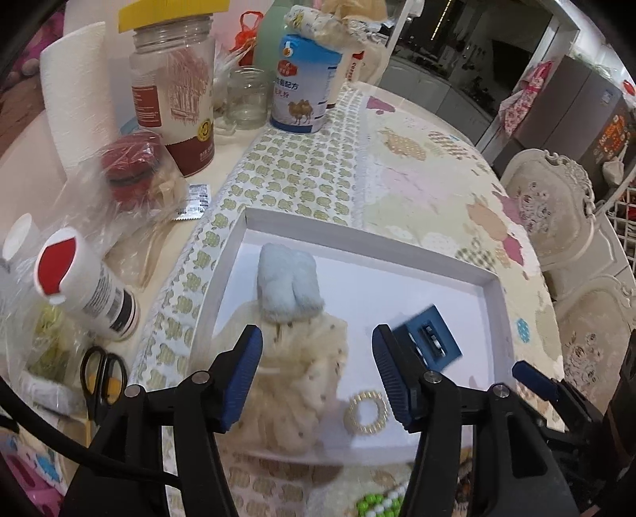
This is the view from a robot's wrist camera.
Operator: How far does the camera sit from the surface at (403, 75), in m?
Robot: ~2.159 m
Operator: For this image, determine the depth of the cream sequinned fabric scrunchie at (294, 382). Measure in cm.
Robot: ~16.2 cm
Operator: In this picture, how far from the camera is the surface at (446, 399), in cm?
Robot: ~6.2 cm
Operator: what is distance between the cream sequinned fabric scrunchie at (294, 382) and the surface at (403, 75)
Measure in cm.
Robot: ~330.6 cm
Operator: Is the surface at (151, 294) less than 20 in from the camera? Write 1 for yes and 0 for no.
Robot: 1
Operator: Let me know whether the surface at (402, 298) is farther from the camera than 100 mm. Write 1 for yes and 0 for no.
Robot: 1
